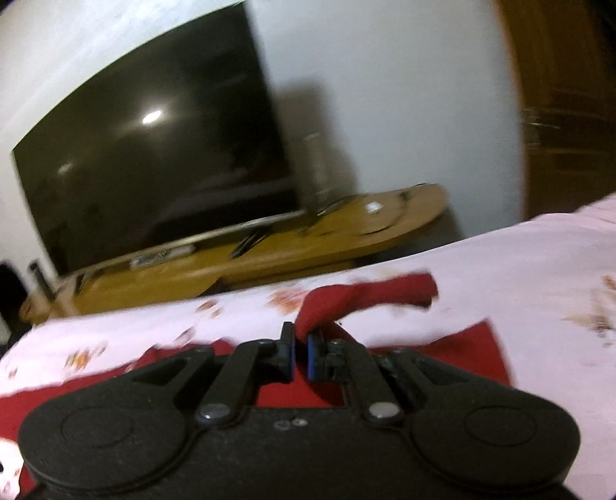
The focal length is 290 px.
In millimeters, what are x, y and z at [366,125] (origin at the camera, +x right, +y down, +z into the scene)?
(233, -517, 964)

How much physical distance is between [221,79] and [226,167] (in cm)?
26.8

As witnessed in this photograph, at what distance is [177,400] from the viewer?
6.0 centimetres

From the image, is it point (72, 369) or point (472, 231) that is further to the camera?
point (472, 231)

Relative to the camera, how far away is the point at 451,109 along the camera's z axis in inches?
35.54

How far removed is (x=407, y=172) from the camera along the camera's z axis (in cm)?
103.7

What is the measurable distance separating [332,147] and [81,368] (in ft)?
3.338

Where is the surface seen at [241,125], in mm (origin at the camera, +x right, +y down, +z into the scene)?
(-174, -390, 730)

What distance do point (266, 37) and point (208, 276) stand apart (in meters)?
0.881

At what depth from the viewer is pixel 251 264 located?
77.0 centimetres

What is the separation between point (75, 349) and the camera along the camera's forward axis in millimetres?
398

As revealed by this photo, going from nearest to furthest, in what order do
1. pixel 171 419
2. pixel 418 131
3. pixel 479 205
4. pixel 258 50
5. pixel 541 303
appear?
pixel 171 419 → pixel 541 303 → pixel 258 50 → pixel 418 131 → pixel 479 205

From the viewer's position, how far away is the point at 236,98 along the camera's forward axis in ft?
2.265

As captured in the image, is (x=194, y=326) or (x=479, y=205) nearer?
(x=194, y=326)

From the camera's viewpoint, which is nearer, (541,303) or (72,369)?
(541,303)

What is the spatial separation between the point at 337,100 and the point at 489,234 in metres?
0.769

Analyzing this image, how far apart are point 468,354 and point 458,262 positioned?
18.0 cm

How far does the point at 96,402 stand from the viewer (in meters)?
0.049

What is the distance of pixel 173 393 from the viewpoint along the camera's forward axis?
0.061 metres

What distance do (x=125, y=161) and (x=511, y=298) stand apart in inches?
40.99

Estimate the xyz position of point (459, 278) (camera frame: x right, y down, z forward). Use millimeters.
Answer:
(211, 20, 350)

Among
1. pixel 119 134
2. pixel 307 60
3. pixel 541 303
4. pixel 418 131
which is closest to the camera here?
pixel 541 303

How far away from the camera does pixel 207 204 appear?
2.776 feet
